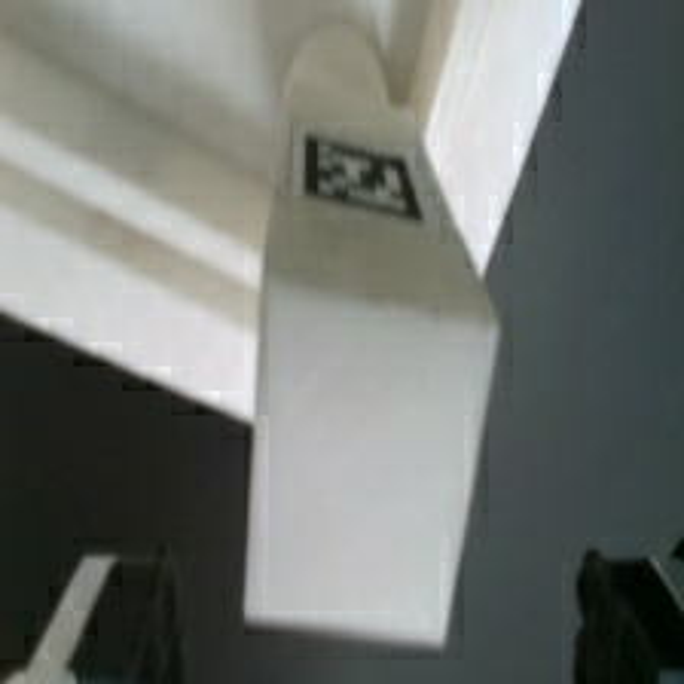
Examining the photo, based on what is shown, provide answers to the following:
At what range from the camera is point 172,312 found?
0.466 ft

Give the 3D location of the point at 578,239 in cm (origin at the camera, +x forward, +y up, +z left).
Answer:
(17.3, 1.9, -8.3)

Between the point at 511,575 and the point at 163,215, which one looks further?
the point at 511,575

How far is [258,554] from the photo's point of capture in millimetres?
74

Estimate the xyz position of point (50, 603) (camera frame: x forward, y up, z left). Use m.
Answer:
(0.227, -0.070, 0.139)

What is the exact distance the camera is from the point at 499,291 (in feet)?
0.59

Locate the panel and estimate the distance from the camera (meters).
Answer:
(123, 215), 0.134 meters

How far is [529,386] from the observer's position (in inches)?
7.66

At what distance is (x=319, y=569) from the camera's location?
7.5cm

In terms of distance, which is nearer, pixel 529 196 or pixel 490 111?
pixel 490 111

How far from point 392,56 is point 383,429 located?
0.319 feet

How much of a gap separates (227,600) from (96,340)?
11.3 centimetres

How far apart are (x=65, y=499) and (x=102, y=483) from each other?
1.7cm

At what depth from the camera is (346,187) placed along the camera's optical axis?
3.28 inches

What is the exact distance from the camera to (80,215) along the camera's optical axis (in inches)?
5.23

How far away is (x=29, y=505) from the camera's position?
20.6 centimetres

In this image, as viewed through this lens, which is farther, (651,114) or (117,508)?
(117,508)
